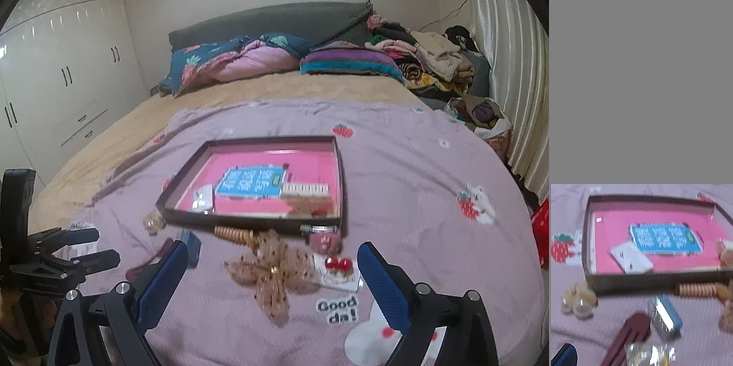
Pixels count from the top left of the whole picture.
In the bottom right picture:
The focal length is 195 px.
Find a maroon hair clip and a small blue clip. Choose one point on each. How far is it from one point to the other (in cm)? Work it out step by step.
Maroon hair clip: at (623, 353), depth ≈ 20.5 cm
Small blue clip: at (665, 316), depth ≈ 21.4 cm
Gap across the image ≈ 6.1 cm
Depth gap = 21.4 - 20.5 = 0.9 cm
Straight-line distance = √(gap across the image² + depth gap²) = √(6.1² + 0.9²) = 6.2 cm
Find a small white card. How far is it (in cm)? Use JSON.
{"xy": [631, 257], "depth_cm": 28.4}
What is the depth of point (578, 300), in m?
0.212
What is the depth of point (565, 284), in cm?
24.5
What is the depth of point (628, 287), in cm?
24.9
